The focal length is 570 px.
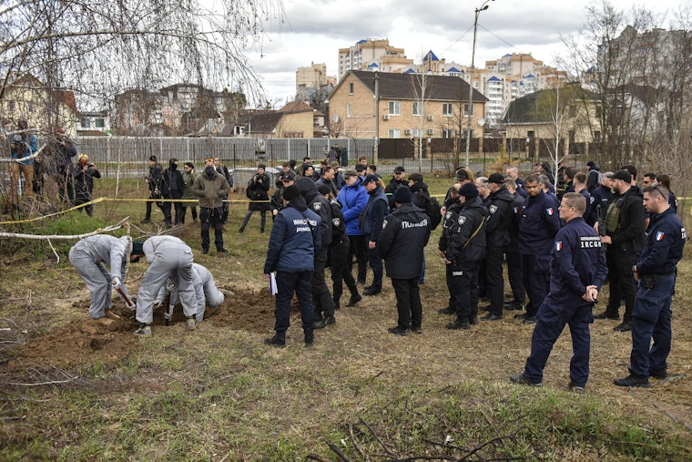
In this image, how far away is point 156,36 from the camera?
4902 millimetres

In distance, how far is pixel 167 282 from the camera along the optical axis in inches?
298

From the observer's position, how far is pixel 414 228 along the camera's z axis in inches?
289

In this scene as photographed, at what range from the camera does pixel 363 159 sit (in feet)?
41.3

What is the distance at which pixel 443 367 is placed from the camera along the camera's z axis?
249 inches

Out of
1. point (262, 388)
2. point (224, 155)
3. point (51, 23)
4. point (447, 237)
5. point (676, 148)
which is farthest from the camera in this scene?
point (224, 155)

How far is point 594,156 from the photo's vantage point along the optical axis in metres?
25.5

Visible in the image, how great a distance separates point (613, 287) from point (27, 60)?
7911 mm

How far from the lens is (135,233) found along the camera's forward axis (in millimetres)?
13469

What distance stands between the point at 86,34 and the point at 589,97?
23211mm

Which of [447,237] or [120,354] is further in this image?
[447,237]

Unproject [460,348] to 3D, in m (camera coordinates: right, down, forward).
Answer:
(1.44, 1.48, 7.13)

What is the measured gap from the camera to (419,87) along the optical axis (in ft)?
158

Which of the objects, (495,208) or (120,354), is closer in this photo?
(120,354)

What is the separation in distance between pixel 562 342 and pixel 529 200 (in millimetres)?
2043

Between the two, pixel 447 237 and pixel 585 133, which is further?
pixel 585 133

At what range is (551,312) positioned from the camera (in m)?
5.59

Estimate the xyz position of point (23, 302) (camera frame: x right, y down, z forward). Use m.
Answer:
(-4.82, 1.06, 8.48)

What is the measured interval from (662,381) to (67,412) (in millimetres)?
5902

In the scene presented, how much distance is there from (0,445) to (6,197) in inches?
209

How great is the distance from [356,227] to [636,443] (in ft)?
19.7

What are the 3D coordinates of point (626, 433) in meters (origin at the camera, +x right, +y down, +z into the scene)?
(2.35, 1.69, 4.75)

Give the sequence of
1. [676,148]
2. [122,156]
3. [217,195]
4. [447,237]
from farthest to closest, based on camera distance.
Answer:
[676,148]
[217,195]
[122,156]
[447,237]
